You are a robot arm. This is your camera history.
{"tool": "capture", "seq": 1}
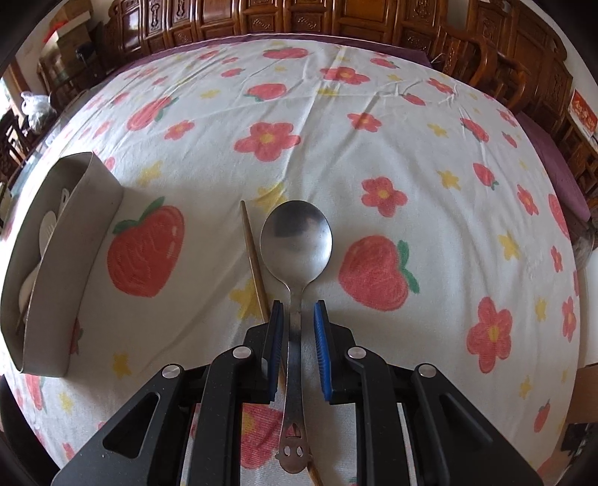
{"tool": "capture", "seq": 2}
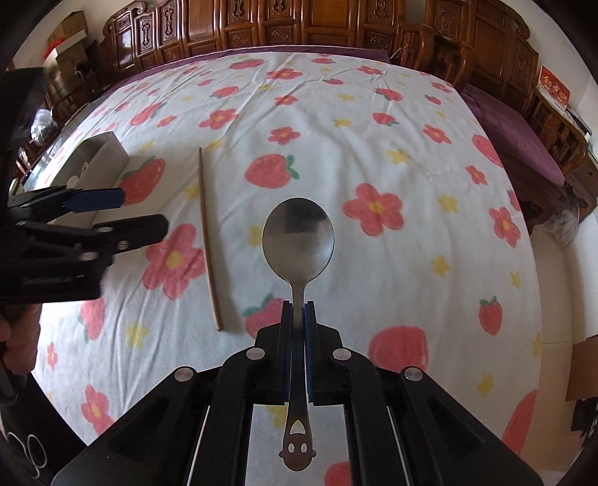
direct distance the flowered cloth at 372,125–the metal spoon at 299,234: 216 millimetres.
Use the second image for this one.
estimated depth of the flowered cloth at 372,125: 253 millimetres.
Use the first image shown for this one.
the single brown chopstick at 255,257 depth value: 141 millimetres.
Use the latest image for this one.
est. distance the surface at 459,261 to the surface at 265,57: 572 millimetres.
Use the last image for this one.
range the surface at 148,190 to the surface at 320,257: 217 millimetres.
